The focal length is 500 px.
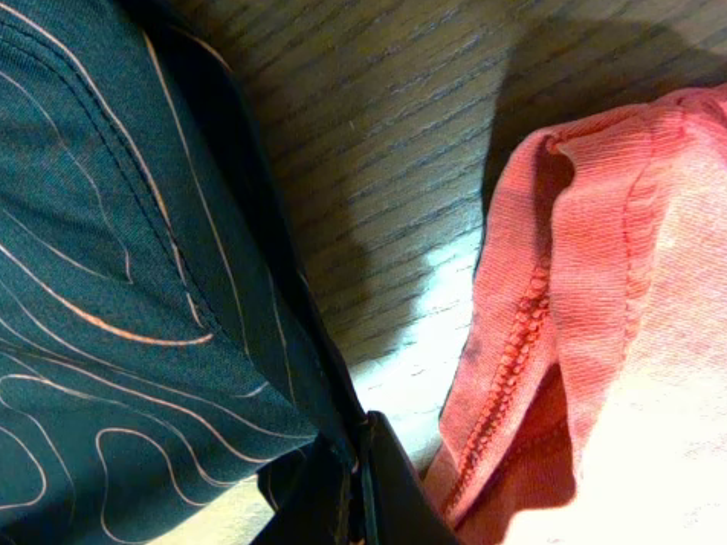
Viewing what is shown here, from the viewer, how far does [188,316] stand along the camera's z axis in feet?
0.380

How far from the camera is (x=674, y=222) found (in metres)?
0.089

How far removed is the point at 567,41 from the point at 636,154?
2.2 centimetres

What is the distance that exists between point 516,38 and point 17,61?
0.299 ft

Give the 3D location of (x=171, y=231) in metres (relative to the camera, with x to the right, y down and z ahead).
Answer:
(-0.040, -0.009, 0.103)

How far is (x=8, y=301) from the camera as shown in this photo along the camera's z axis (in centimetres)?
12.4

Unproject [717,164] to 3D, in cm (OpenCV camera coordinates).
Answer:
(5.7, -1.7, 8.0)

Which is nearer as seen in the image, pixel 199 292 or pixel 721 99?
pixel 721 99

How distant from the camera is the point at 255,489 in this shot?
0.518 ft

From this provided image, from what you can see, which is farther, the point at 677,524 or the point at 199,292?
the point at 677,524

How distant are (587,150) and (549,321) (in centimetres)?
3.4

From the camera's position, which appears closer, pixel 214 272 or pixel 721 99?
pixel 721 99

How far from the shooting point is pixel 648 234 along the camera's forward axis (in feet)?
0.273

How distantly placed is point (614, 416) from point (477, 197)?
6.8cm

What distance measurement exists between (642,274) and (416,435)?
0.256ft

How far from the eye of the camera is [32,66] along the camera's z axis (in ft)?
0.298

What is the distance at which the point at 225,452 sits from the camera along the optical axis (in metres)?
0.141

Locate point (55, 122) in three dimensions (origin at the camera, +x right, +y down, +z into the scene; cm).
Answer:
(-6.1, -3.0, 9.6)

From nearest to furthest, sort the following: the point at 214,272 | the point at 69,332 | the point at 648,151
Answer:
the point at 648,151 → the point at 214,272 → the point at 69,332

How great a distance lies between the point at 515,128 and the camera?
91mm

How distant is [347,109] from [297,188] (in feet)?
0.065

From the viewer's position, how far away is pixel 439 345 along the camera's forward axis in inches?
4.76

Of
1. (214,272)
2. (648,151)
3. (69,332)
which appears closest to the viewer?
(648,151)
